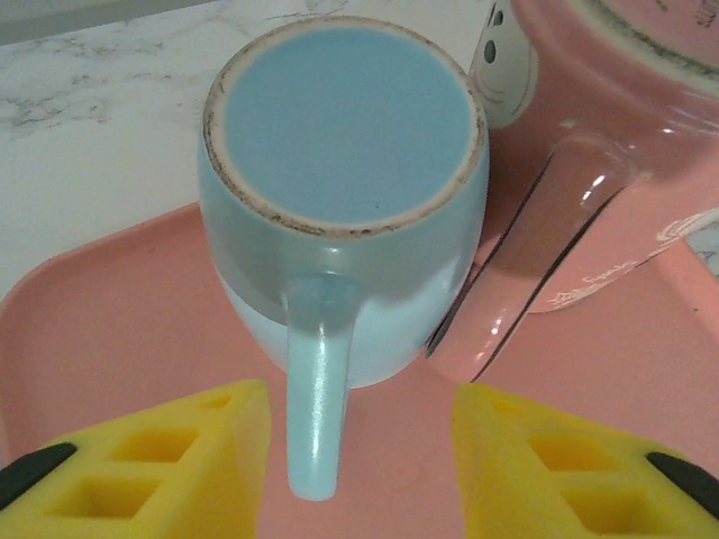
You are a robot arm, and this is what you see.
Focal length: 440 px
For the blue mug near (343, 145) to have a larger x coordinate than the pink mug near (598, 90), which way must the x-axis increase across the image: right or left?
Answer:
Left.
If the pink mug near (598, 90) started tipping sideways toward the blue mug near (343, 145), which side of the pink mug near (598, 90), left or right as the camera sees it, would need a brace?
Answer:
Left.
